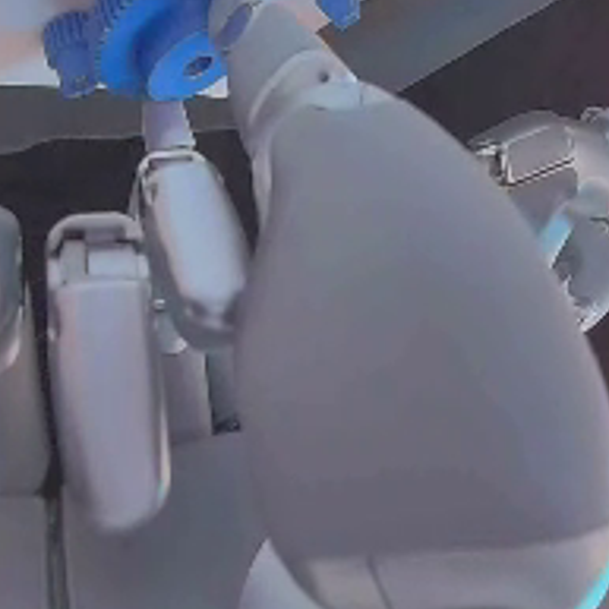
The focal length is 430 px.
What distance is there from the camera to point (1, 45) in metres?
0.118

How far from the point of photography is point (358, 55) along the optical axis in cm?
33.8

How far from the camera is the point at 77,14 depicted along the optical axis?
0.124m

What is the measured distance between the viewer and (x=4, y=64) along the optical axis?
5.10 inches

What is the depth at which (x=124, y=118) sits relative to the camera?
23.3 centimetres

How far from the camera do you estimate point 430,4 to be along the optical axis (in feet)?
0.964

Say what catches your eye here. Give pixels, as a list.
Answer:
- gear [184,7]

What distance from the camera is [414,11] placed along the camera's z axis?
29.4cm
